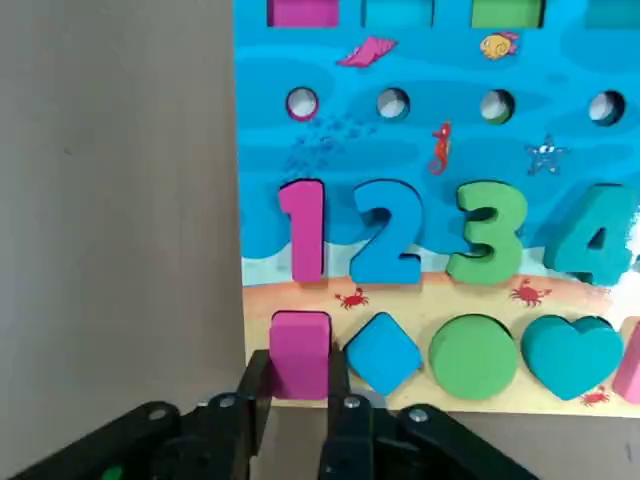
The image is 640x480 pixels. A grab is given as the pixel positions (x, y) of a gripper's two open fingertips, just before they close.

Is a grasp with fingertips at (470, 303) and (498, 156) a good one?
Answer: Yes

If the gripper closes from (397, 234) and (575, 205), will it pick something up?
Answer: No

